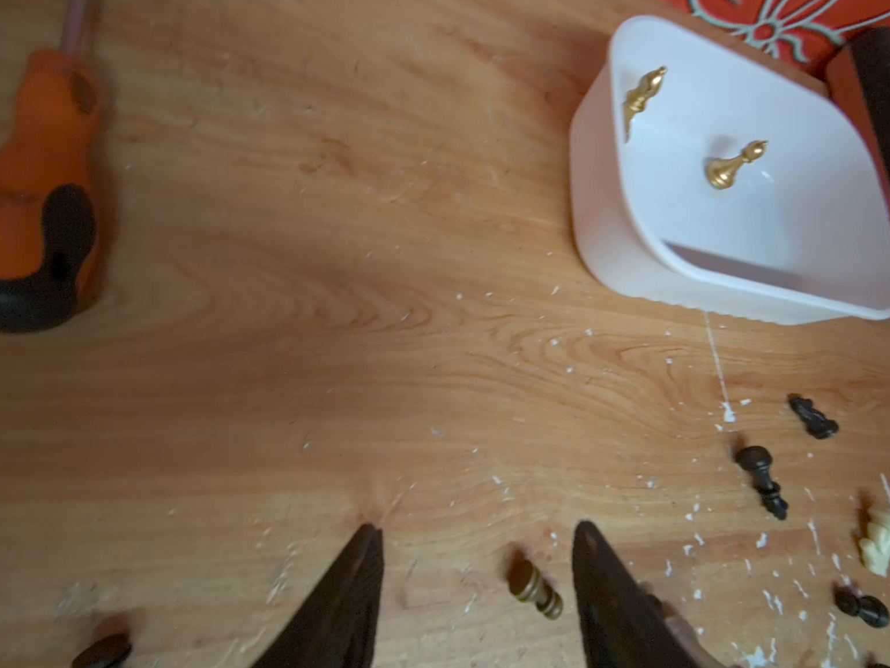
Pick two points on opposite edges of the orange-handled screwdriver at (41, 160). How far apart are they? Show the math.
Actual size: about 11.0 cm
Edge pixels: (21, 332), (55, 49)
Size in the image = sqrt((55 - 21)^2 + (332 - 49)^2) = 285 px
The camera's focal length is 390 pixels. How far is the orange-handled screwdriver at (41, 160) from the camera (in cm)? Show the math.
Distance = focal length * actual size / size in the image = 390 * 11.0 / 285 = 15.1 cm
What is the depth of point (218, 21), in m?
0.209
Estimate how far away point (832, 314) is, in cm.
25.0
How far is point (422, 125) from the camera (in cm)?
23.8
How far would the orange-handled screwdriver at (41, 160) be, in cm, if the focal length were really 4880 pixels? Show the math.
Distance = focal length * actual size / size in the image = 4880 * 11.0 / 285 = 188.4 cm
